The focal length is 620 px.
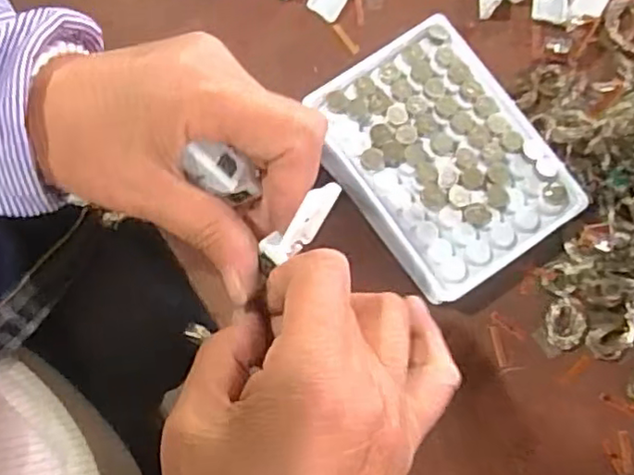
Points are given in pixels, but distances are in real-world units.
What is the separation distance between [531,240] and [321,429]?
20.0 centimetres

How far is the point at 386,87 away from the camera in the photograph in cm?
34.8

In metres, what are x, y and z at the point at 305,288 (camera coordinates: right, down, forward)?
(-0.005, 0.018, 0.212)

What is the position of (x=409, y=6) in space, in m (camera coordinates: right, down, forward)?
(0.053, -0.140, 0.407)

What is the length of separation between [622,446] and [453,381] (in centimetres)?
15.9

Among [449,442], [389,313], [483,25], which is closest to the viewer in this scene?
[389,313]

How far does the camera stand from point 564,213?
0.352 m

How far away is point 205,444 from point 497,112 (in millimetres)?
245

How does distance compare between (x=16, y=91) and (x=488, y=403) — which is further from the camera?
(x=488, y=403)

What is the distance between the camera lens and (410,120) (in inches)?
13.65

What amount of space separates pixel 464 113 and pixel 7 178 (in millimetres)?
236

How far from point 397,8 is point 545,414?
0.827 feet

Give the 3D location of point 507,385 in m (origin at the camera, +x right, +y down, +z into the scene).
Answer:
(0.101, 0.082, 0.356)

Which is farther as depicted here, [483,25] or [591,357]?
[483,25]

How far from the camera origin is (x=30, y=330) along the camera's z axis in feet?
1.124

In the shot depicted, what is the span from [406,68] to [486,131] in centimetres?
5.4

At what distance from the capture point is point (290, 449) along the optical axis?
0.620 ft

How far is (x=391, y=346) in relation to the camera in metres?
0.241

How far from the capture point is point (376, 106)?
345 millimetres

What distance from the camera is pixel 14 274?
0.354 metres

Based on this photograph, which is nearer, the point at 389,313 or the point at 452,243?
the point at 389,313

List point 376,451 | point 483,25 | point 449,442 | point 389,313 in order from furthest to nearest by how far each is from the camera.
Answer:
point 483,25, point 449,442, point 389,313, point 376,451

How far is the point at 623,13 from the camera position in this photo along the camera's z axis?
1.376 feet
